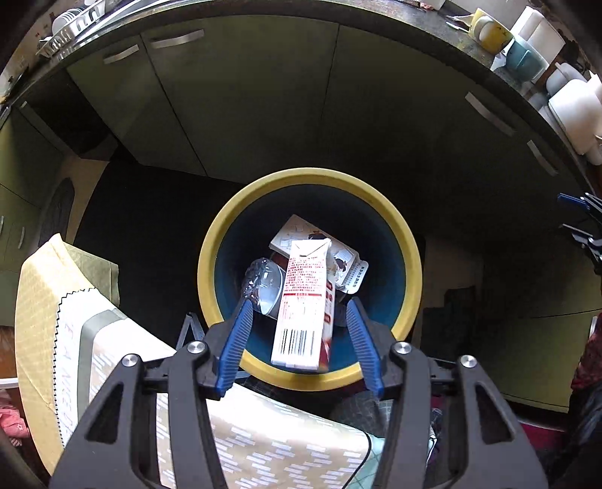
| yellow-rimmed blue trash bin pixel | (211, 271) |
